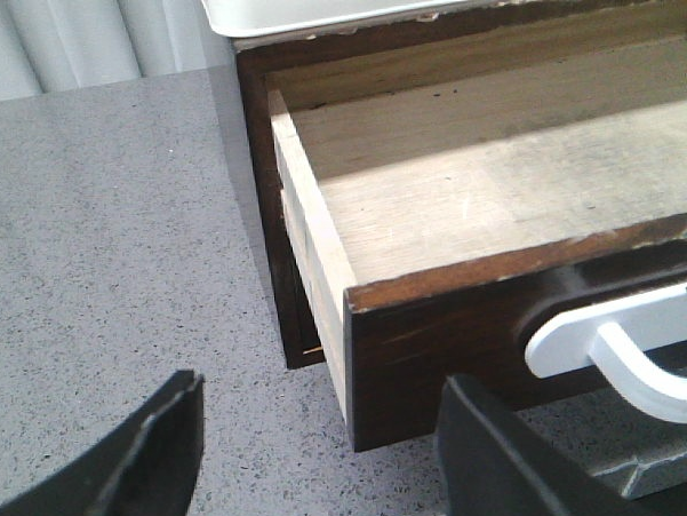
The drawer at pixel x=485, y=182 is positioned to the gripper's right.
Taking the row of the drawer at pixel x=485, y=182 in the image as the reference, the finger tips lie below it.
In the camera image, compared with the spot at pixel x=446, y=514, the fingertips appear higher.
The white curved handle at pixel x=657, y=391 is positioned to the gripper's right.
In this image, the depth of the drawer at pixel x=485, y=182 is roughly 30.3 centimeters.
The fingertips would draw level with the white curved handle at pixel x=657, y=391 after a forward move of 3.6 centimeters.
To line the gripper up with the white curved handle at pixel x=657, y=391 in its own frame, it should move 9.4 centimeters right and 2.0 centimeters down.
